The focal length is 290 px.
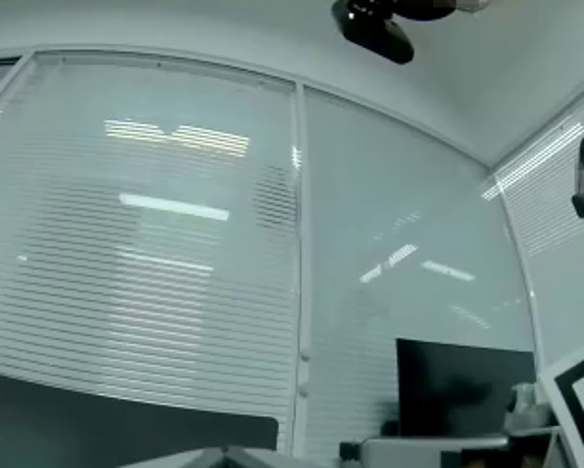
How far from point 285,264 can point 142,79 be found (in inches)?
37.91

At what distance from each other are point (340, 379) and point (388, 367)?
174 mm

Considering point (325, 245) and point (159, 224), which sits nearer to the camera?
point (159, 224)

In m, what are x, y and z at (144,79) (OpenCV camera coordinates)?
(-0.561, -0.670, 1.068)

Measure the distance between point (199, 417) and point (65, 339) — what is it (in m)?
0.374

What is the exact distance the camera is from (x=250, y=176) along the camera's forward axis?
965 mm

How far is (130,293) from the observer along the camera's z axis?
62.3 centimetres

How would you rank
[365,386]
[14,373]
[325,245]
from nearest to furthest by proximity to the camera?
[14,373], [365,386], [325,245]

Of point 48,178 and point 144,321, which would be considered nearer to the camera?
point 144,321

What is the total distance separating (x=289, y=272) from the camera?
83.0 centimetres

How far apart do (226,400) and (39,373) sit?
0.460 metres

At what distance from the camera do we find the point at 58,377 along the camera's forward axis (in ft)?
1.476

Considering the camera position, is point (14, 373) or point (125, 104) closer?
point (14, 373)

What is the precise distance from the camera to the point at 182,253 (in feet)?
2.407

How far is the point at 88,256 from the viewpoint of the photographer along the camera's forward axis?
626 mm

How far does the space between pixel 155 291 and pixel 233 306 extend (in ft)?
0.678

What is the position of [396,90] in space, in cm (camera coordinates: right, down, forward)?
(62.6, -85.3, 172.5)

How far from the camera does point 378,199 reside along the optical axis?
1.143 m

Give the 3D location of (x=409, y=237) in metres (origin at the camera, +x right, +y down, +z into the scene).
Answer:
(0.442, 0.003, 1.109)

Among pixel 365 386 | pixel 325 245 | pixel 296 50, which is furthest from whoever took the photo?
pixel 296 50

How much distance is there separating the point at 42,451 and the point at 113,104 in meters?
1.138

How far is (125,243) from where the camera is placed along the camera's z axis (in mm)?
684

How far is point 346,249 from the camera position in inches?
37.51
